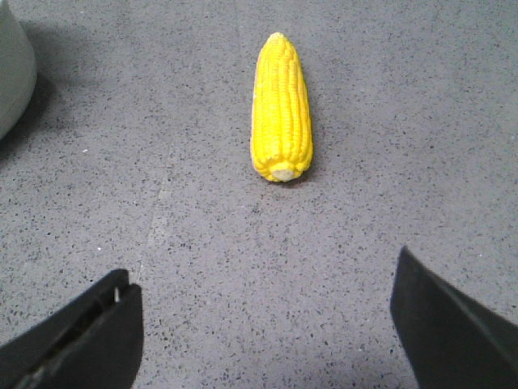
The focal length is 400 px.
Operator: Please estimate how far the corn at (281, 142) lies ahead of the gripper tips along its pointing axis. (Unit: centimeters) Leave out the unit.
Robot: 20.6
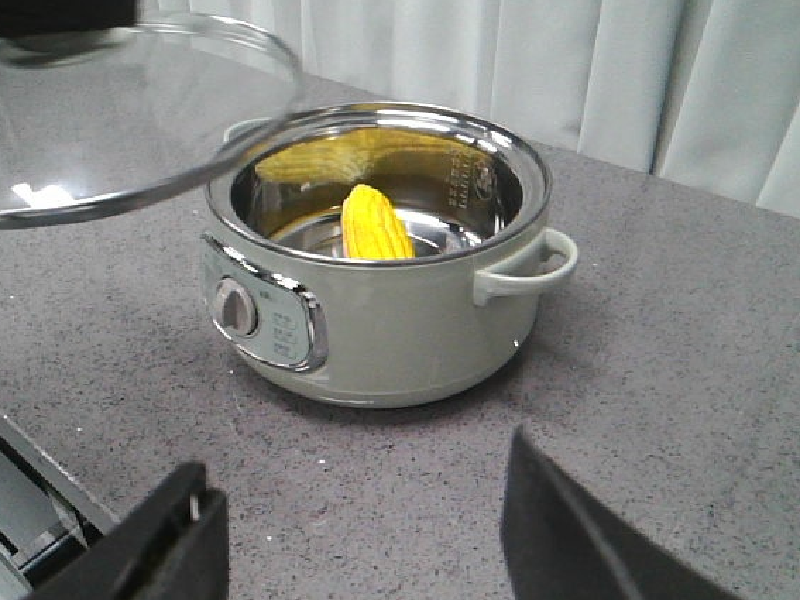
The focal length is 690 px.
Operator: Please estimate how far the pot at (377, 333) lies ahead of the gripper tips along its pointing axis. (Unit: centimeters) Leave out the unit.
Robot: 28.9
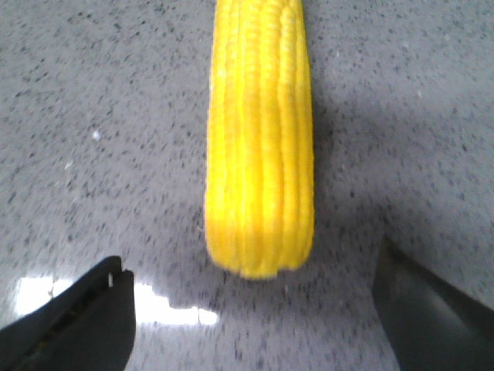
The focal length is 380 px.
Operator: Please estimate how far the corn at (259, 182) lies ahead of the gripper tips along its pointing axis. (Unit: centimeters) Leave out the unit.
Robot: 5.1
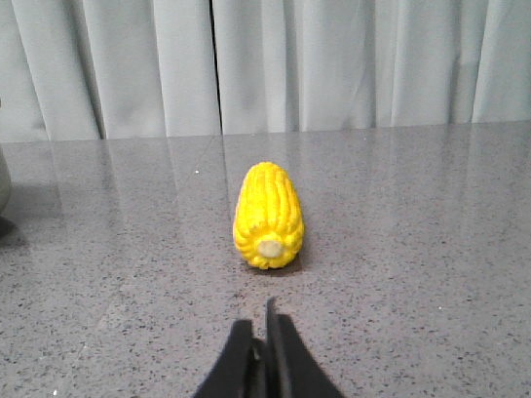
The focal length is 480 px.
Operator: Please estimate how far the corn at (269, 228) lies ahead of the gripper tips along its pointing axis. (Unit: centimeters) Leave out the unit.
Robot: 20.6
